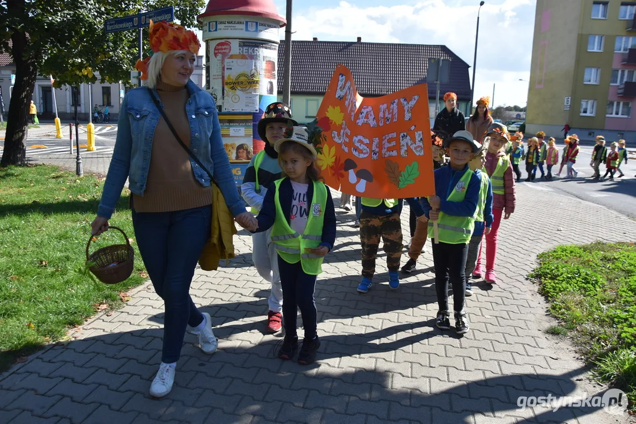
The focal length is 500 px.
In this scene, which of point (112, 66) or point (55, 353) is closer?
point (55, 353)

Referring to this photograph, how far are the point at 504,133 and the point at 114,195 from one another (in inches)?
169

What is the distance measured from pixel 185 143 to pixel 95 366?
1.79 metres

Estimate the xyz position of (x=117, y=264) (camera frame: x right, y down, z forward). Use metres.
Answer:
(-1.36, 0.36, 3.38)

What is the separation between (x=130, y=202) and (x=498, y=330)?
3.31 meters

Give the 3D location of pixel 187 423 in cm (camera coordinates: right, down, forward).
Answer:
(-78, 127, 300)

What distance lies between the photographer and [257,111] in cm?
852

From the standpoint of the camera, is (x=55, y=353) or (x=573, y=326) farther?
(x=573, y=326)

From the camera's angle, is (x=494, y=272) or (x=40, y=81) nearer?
(x=494, y=272)

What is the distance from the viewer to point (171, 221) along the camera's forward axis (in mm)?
3189

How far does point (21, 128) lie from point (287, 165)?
12.9 meters

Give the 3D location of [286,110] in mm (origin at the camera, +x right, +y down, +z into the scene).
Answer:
(-268, -855, 4184)

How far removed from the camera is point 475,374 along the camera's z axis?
366 cm

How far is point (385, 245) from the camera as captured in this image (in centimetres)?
540

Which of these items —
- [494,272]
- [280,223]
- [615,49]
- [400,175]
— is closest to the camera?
[280,223]

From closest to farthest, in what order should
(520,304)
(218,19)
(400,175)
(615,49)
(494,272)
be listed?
1. (400,175)
2. (520,304)
3. (494,272)
4. (218,19)
5. (615,49)

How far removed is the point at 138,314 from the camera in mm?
4562

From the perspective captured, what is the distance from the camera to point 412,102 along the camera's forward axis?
424cm

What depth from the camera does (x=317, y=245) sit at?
361 cm

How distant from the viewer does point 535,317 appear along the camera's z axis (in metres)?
4.84

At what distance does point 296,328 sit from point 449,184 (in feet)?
6.07

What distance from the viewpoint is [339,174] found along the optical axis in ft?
15.2

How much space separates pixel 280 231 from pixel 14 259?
3720 mm
